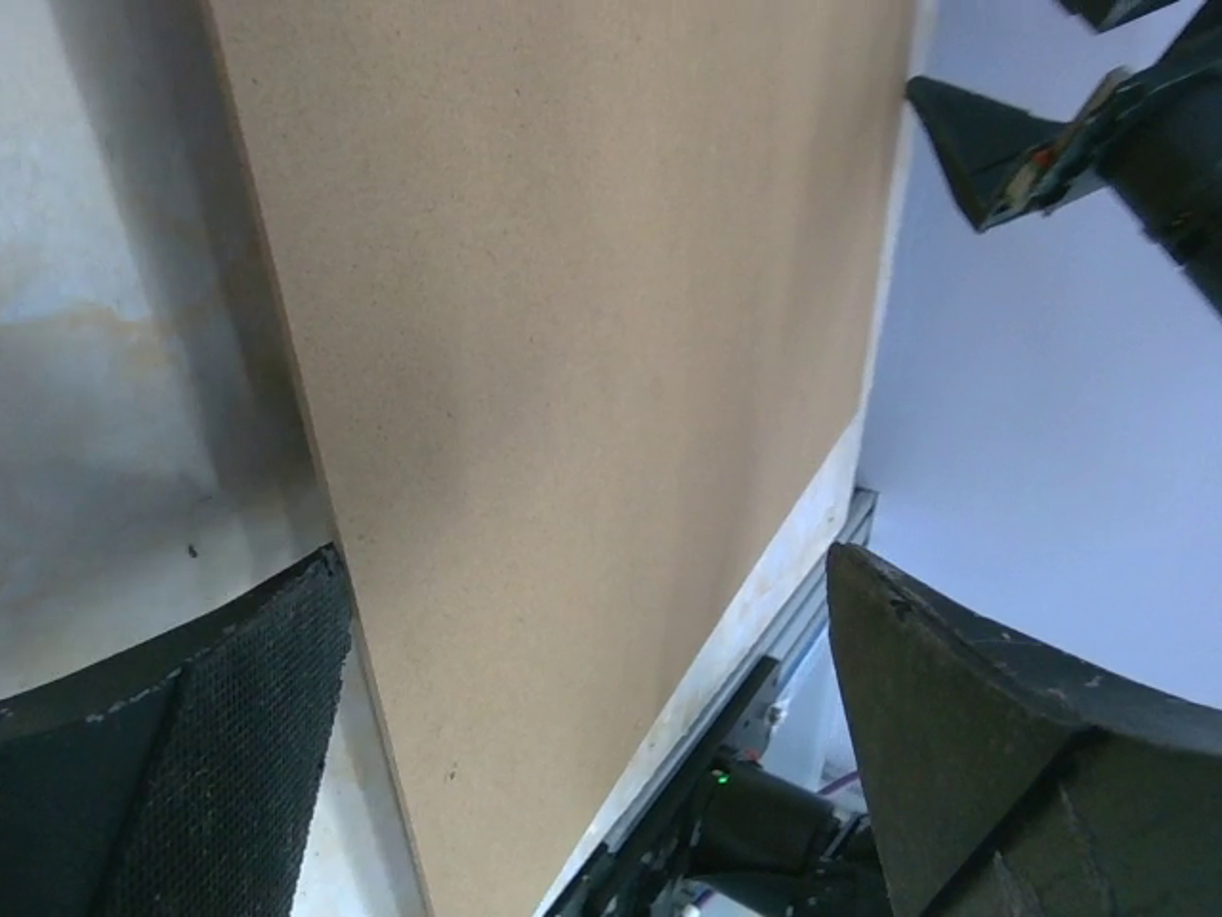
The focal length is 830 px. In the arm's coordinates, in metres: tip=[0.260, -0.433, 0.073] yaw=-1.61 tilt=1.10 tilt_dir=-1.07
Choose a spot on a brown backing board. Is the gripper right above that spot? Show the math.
Brown backing board: at (569, 182)
Spot straight below the gripper: (387, 502)
Offset right in the picture ≈ 0.067 m
Offset up in the picture ≈ 0.060 m
Picture right, in the arm's axes = (cos(yaw), sin(yaw)) = (cos(-1.61), sin(-1.61)) = (-0.039, -0.999)
Picture up, in the arm's axes = (-sin(yaw), cos(yaw)) = (0.999, -0.039)
Move = offset right * picture right + offset up * picture up = 0.067 * (-0.039, -0.999) + 0.060 * (0.999, -0.039) = (0.057, -0.069) m
Target = tip + move = (0.260, -0.433) + (0.057, -0.069) = (0.317, -0.502) m
Length of the move = sqrt(0.057^2 + (-0.069)^2) = 0.089 m
Lined up (within 0.02 m)? 0.089 >= 0.02, so no
